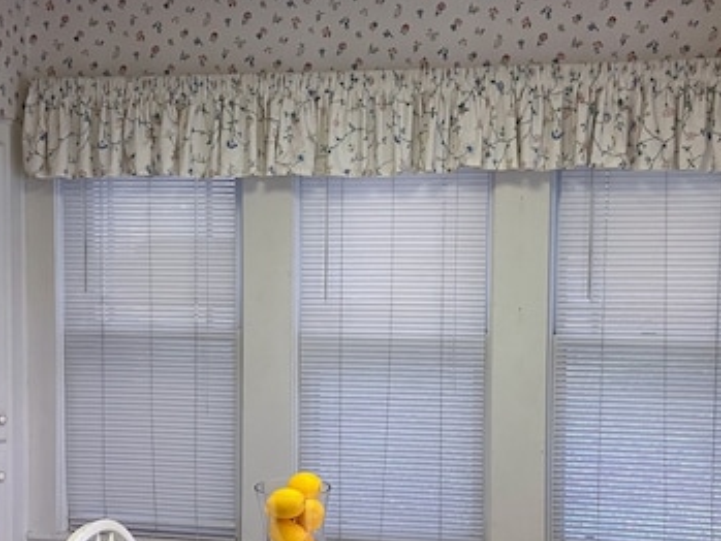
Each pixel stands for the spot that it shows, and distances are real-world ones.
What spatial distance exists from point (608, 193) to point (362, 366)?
102 cm

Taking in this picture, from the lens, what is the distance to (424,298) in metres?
3.57

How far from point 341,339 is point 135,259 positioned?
82 cm

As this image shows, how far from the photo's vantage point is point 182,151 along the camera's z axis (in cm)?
357

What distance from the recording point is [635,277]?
11.3 feet

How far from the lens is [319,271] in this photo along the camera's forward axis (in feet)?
11.9

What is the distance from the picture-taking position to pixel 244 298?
3625 millimetres

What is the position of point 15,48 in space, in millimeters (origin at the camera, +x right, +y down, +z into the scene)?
(-1243, -798, 3699)

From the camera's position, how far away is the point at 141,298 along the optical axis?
147 inches

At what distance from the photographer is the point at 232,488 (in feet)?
12.1

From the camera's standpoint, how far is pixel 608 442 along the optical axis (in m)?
3.46

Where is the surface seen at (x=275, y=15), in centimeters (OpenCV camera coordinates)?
(-30, -89, 362)

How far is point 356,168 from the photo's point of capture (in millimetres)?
3468

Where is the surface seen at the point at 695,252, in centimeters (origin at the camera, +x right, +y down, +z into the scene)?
(110, -6, 340)

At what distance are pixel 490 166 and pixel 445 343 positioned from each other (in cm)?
63

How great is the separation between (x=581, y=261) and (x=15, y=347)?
2.05 meters

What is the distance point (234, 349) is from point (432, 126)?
1064 millimetres

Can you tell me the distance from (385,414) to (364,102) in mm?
1079
